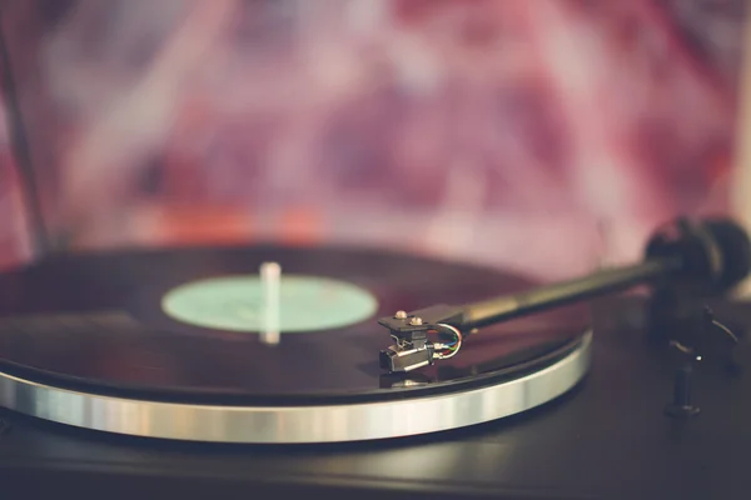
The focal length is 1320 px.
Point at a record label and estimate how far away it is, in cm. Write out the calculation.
Pixel: (269, 303)
Opposite edges: (162, 303), (377, 305)
Size in pixels = √((377 - 162)² + (305 - 303)²) = 215 px
Real size ≈ 10.0 cm
Distance from the camera = focal length · real size / size in pixels = 1320 · 10.0 / 215 = 61.4 cm
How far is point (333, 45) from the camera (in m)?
0.70
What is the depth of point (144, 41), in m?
0.70
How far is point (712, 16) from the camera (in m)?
0.67
